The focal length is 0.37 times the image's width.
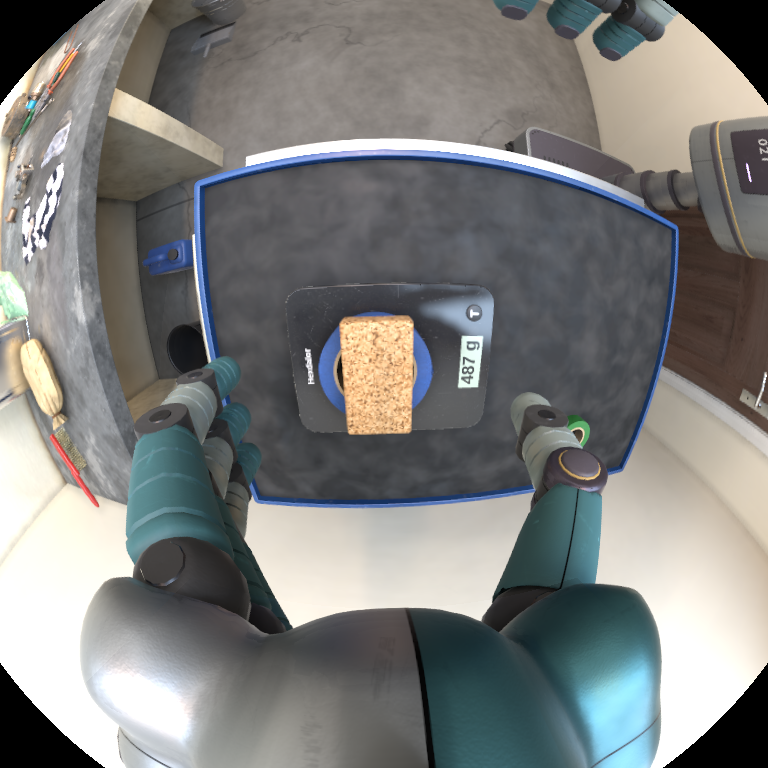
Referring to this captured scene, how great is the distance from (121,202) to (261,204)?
5.038 feet

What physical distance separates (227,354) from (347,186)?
0.775 ft

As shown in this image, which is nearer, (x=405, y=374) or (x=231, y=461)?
(x=231, y=461)

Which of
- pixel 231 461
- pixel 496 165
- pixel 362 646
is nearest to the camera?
pixel 362 646

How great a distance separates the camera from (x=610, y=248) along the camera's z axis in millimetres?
262

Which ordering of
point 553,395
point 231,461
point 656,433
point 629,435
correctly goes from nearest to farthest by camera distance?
point 231,461
point 553,395
point 629,435
point 656,433

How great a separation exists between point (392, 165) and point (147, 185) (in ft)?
4.814

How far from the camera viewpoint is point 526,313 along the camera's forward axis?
0.300m

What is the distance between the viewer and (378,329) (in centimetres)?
23.4

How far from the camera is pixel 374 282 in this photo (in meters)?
0.286

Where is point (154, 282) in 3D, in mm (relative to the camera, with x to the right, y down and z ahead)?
(-1225, -542, 1114)

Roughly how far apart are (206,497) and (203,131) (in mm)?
1706

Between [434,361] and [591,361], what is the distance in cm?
23.6

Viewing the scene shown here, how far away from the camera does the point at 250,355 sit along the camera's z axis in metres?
0.313

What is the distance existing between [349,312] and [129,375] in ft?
5.000

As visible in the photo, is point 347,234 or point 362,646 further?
point 347,234

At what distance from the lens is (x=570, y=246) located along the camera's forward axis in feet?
0.871

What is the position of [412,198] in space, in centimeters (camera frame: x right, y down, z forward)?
(2.9, -19.0, 25.0)

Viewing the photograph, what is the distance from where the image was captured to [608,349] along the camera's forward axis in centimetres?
31.8

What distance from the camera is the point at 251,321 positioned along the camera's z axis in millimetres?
297

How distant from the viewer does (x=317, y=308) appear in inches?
10.92

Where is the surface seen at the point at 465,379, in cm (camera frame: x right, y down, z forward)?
(9.1, -0.5, 31.2)
